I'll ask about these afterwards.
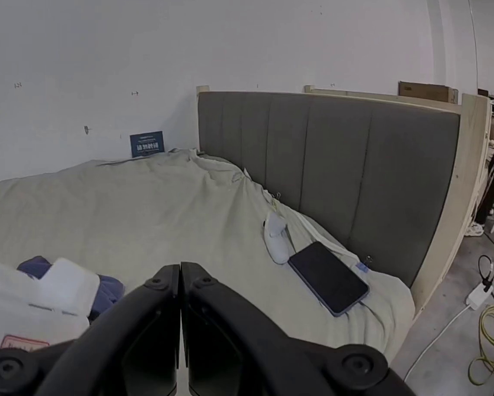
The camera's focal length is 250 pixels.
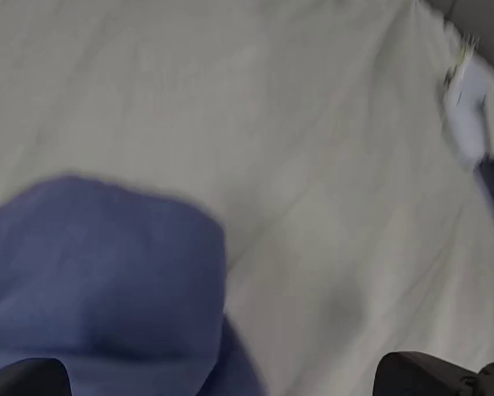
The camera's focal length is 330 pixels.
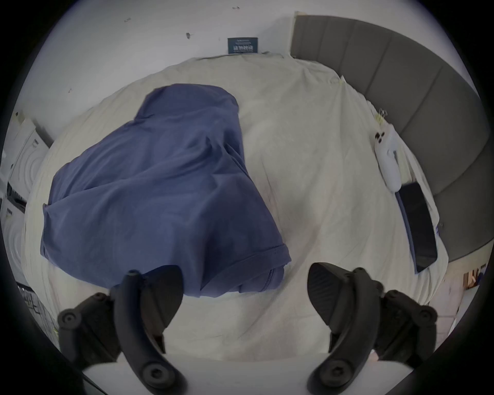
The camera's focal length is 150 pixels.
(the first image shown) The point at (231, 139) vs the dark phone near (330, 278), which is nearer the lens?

The dark phone near (330, 278)

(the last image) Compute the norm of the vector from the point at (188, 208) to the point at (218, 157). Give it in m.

0.077 meters

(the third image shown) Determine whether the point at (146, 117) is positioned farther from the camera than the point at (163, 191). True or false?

True

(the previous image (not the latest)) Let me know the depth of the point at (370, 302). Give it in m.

0.200 meters

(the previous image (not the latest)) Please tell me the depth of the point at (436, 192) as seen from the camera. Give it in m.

0.260 meters

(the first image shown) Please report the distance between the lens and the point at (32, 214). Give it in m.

0.547 meters

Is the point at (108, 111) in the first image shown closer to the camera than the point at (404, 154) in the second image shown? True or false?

False

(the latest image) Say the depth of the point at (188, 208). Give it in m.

0.185 meters

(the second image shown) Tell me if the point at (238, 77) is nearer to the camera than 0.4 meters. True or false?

True

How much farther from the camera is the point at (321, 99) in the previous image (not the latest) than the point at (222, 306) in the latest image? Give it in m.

0.186 meters

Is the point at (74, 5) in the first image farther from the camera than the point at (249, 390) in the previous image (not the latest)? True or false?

True

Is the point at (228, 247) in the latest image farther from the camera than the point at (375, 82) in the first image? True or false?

False

